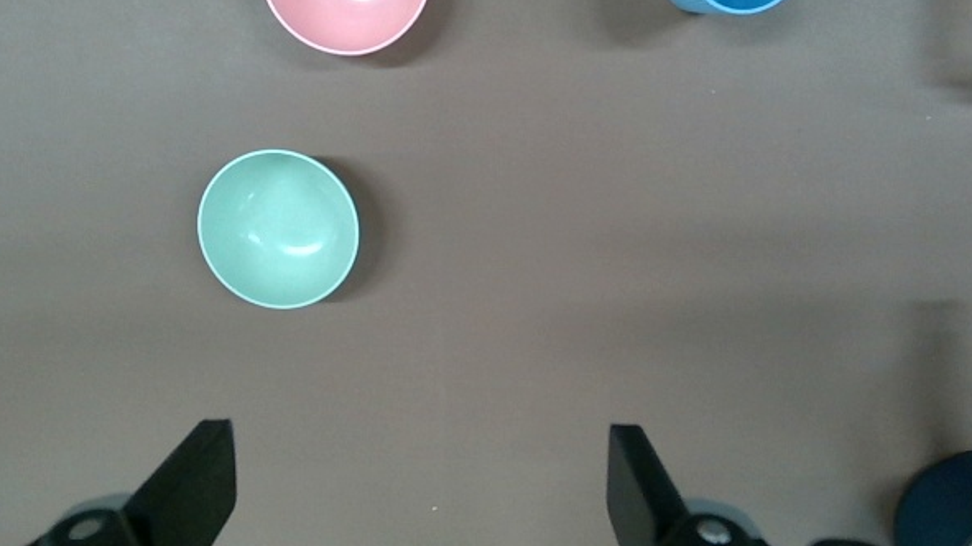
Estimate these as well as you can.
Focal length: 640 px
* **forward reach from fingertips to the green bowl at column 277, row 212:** 42 centimetres
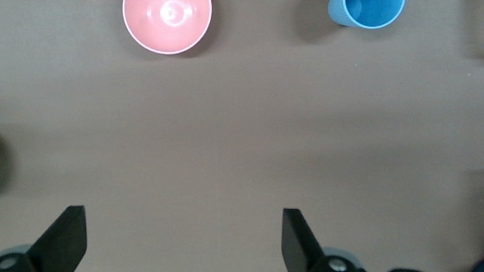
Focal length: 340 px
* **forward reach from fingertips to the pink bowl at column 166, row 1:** 40 centimetres
